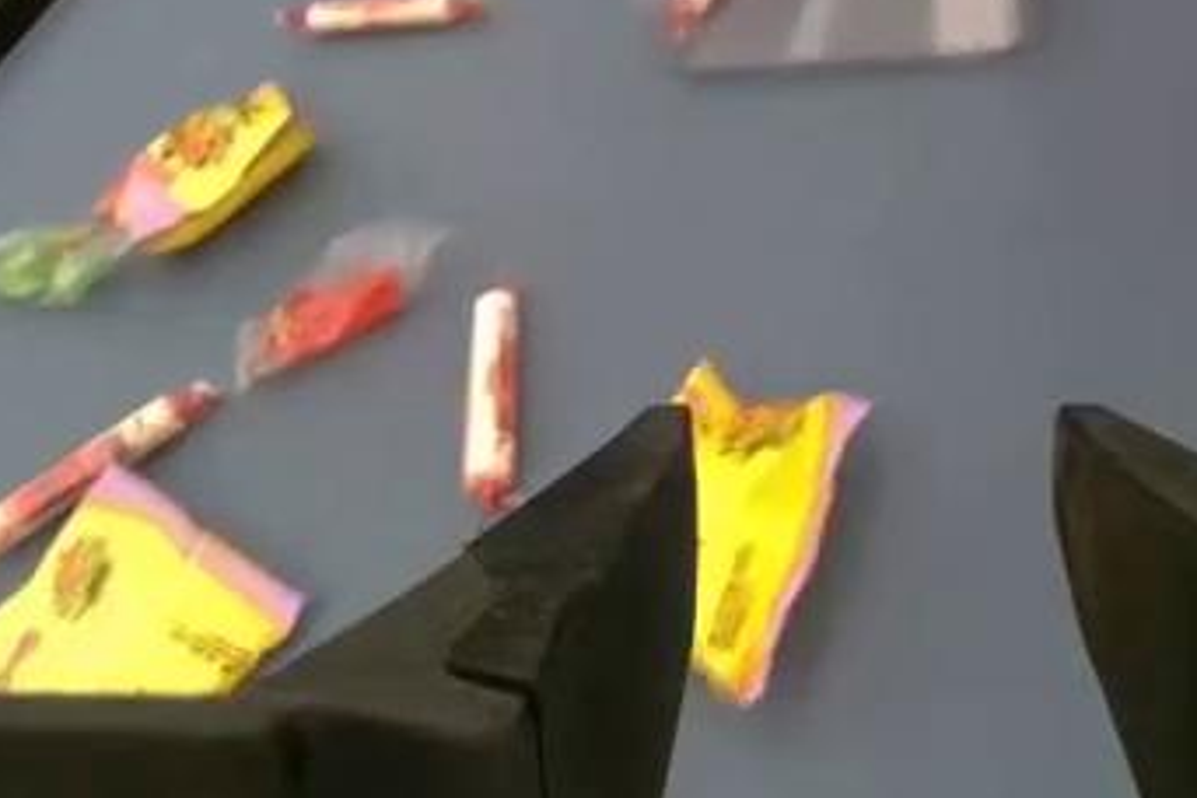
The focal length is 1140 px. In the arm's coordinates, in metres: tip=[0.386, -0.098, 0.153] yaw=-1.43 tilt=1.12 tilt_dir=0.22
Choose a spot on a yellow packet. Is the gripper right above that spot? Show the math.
Yellow packet: pixel (764, 512)
Where the gripper would land: below the image
Offset right in the image ≈ -0.033 m
Offset up in the image ≈ 0.080 m
Image right, in the arm's axes = (cos(yaw), sin(yaw)) = (cos(-1.43), sin(-1.43)) = (0.140, -0.990)
Image up, in the arm's axes = (-sin(yaw), cos(yaw)) = (0.990, 0.140)
Move = offset right × image right + offset up × image up = -0.033 × (0.140, -0.990) + 0.080 × (0.990, 0.140) = (0.075, 0.044) m
Target = tip + move = (0.386, -0.098) + (0.075, 0.044) = (0.461, -0.054) m
Distance to move = √(0.075² + 0.044²) = 0.087 m
Lined up (within 0.02 m)? 0.087 ≥ 0.02, so no
